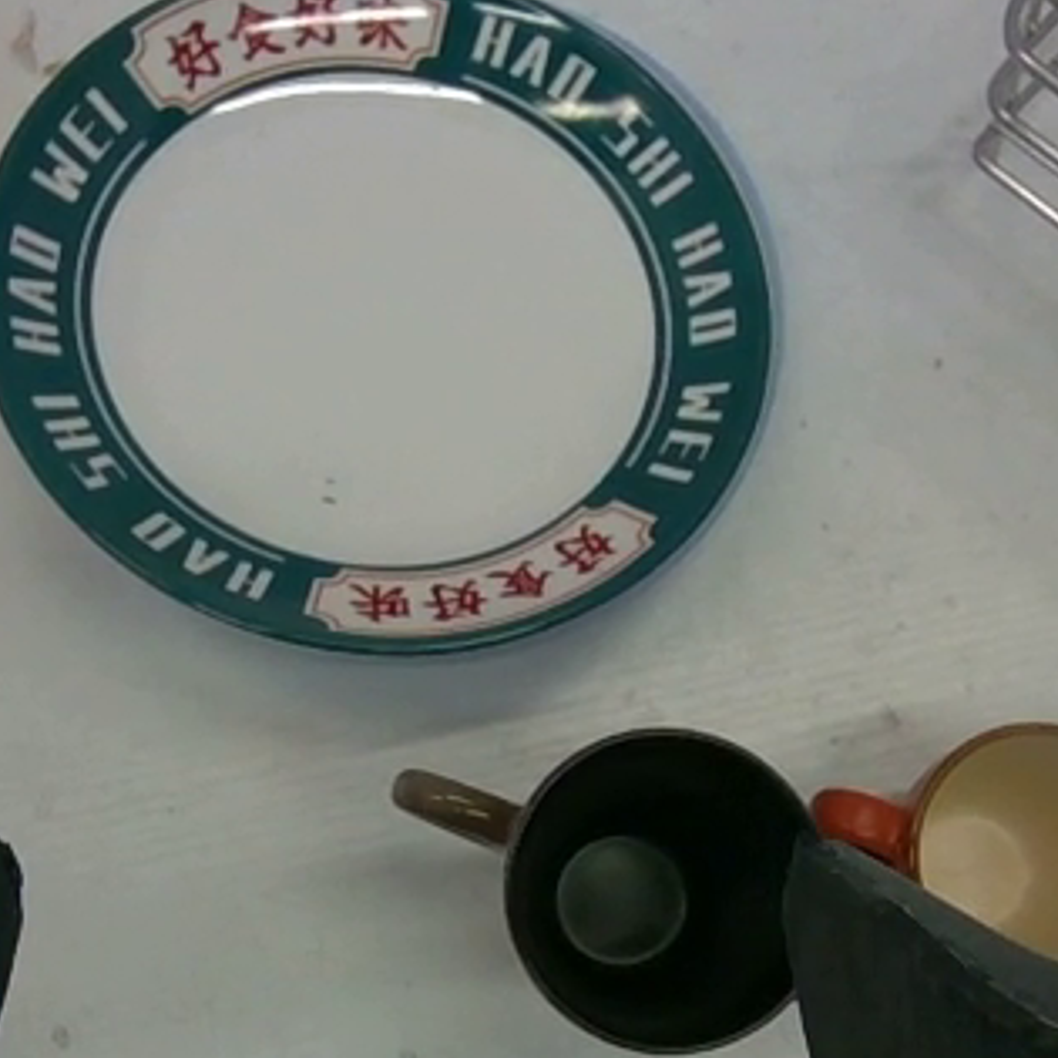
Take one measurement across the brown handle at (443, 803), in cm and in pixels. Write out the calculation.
Actual span ≈ 2.8 cm
Edges: (394, 785), (513, 830)
Span in the image = √((513 − 394)² + (830 − 785)²) = 127 px
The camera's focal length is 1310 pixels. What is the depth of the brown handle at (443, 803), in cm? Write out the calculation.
Depth = focal length × actual span ÷ span in the image = 1310 × 2.8 ÷ 127 = 28.9 cm
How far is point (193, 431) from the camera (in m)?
0.328
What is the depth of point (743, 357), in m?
0.337
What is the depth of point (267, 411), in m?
0.335
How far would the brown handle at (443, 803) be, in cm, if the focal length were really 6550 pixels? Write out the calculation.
Depth = focal length × actual span ÷ span in the image = 6550 × 2.8 ÷ 127 = 144.4 cm
